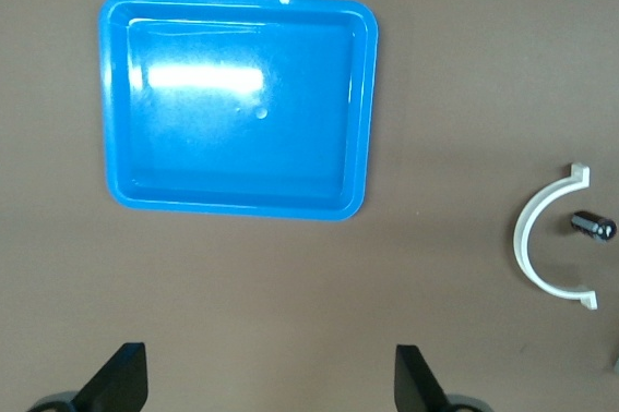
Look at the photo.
Q: Along the approach vector, what's the offset from the TCP to the blue tray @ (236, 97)?
A: 39.1 cm.
Q: right shift needed to reach the blue tray? Write 1 for yes and 0 for no.
A: 0
Q: According to the camera on the gripper, do we move up or down to point at the blue tray?
A: Up.
